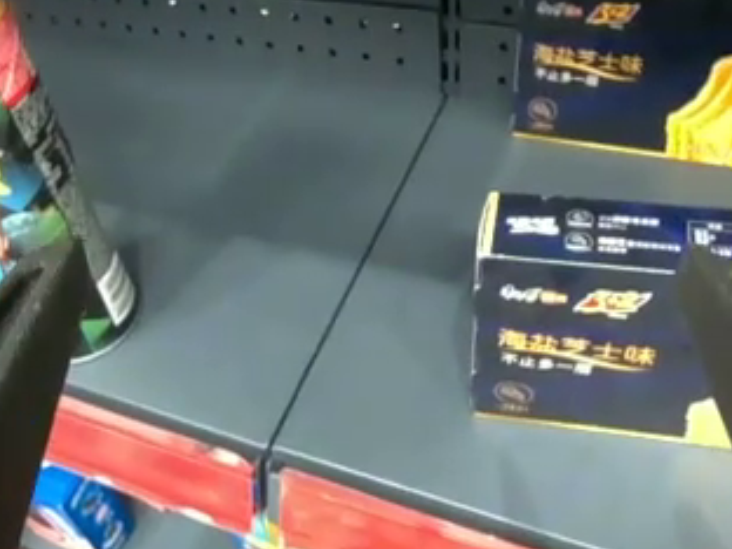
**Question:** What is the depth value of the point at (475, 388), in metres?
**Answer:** 0.335 metres

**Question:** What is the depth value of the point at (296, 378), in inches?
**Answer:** 14.8 inches

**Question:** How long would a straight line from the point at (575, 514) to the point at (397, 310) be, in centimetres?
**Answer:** 13.2 centimetres

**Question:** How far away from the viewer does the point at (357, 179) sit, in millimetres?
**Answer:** 468 millimetres

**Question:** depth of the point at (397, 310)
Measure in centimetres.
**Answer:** 39.8 centimetres

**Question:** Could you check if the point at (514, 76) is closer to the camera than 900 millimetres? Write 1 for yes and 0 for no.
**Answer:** 1

